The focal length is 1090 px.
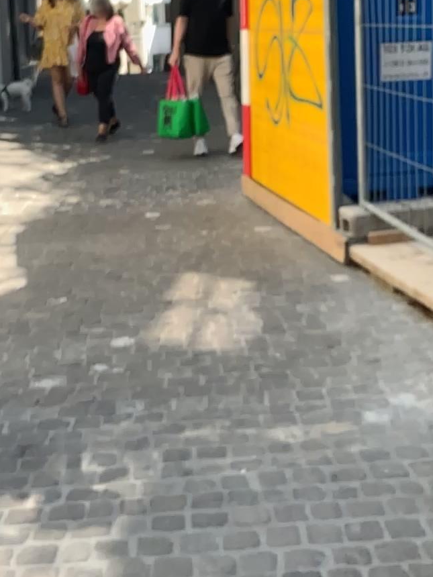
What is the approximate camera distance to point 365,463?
3109 mm

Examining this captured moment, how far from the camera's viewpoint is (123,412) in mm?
3589

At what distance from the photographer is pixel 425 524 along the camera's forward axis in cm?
275

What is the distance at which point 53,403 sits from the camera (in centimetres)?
372

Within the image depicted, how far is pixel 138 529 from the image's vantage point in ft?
9.19

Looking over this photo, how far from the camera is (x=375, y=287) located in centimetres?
494

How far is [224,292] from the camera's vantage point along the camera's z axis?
16.4 feet

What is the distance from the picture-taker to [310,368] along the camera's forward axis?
3939mm
